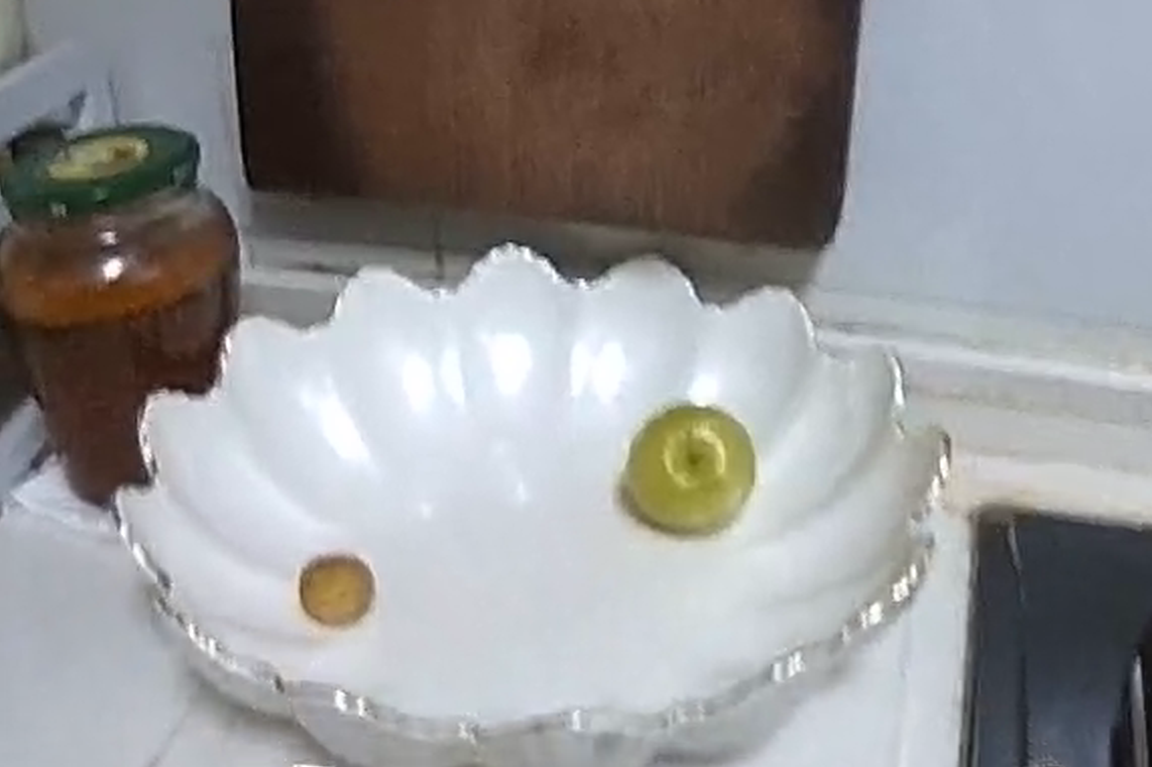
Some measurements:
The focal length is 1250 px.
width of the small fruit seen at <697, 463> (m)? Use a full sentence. Side to side, the width of the small fruit seen at <697, 463> is about 0.046 m.
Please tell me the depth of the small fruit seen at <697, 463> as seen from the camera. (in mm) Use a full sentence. The small fruit seen at <697, 463> is at a depth of 451 mm.
